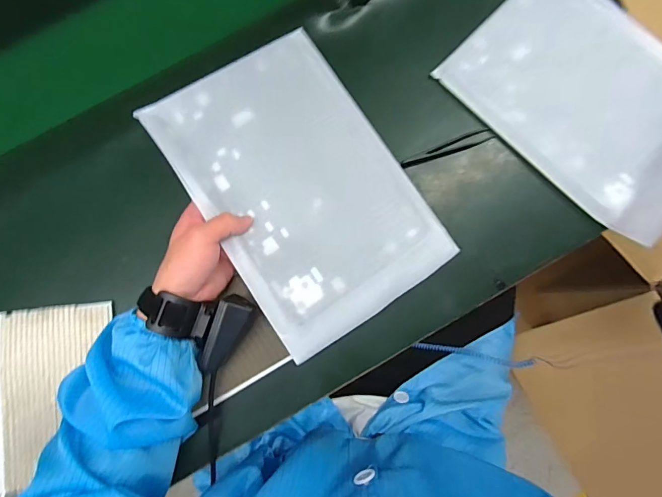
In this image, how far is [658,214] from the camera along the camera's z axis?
0.42 m

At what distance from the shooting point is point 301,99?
41.3 centimetres

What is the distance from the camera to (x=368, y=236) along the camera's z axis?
0.40m

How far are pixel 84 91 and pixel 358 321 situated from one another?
409 millimetres

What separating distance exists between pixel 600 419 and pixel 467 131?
545 millimetres

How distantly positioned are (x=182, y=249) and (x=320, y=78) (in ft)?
0.75

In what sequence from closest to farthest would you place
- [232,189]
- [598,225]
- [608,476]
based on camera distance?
[232,189]
[598,225]
[608,476]

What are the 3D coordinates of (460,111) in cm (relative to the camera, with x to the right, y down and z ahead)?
(13.9, -14.9, 44.7)

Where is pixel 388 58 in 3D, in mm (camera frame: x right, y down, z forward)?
(61, -205, 437)

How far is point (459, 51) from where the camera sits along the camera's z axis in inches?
17.81

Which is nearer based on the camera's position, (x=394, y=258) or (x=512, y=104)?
(x=394, y=258)

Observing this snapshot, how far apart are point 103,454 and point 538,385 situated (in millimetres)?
713

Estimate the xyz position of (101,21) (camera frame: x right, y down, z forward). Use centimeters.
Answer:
(-25.4, -25.0, 42.2)

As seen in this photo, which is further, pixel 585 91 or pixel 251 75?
pixel 585 91

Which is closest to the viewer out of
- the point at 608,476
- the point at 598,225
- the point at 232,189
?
the point at 232,189

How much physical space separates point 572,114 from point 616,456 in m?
0.54

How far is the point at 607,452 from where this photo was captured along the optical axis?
666mm

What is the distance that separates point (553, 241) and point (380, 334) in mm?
206

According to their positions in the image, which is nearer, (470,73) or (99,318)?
(99,318)

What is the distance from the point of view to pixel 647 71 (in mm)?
449

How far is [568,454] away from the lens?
2.327 feet

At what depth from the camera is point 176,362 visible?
334 millimetres

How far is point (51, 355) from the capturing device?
15.40 inches
